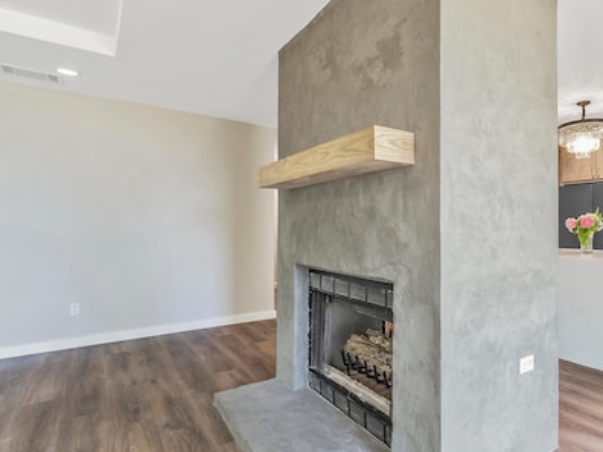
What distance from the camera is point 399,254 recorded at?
5.49 feet

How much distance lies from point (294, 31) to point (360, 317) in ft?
6.54

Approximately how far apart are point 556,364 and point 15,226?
4566mm

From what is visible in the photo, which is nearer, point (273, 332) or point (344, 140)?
point (344, 140)

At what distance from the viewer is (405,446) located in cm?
165

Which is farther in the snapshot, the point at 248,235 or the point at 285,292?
the point at 248,235

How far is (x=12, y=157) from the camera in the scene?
13.5ft

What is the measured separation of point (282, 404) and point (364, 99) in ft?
6.19

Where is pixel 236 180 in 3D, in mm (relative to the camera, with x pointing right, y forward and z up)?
(-727, 5011, 553)

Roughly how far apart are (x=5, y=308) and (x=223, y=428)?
2783 mm

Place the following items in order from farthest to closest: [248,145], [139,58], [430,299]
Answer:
1. [248,145]
2. [139,58]
3. [430,299]

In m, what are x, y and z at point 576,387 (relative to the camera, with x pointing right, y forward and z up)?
(2.00, 2.50, -1.18)

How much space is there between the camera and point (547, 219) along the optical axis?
1.80 metres

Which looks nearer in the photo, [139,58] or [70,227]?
[139,58]

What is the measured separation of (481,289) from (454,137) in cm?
65

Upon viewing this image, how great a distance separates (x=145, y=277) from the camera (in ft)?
15.0

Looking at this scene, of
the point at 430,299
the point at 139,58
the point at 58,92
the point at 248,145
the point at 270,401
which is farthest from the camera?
the point at 248,145

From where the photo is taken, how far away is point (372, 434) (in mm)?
2034

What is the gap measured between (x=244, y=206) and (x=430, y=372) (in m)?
3.85

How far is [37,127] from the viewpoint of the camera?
4202 mm

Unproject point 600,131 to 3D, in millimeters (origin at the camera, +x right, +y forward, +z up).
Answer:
(2724, 3140, 866)

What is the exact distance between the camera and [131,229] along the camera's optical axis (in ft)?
14.8

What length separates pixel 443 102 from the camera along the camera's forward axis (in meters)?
1.47
